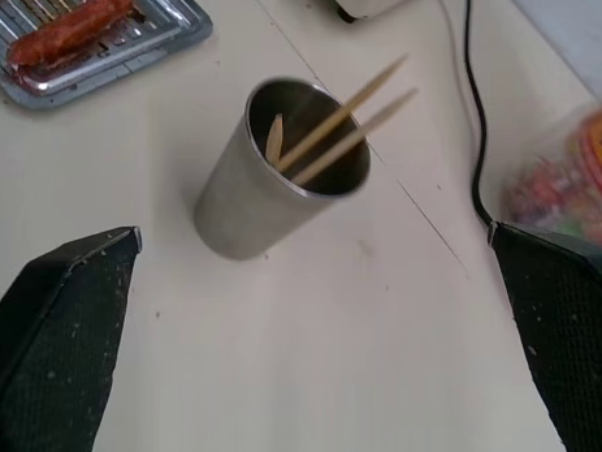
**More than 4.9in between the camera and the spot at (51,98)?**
Yes

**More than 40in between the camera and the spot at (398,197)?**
No

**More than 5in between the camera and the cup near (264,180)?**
Yes

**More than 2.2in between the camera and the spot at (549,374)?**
Yes

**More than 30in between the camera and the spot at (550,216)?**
No

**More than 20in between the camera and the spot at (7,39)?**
No

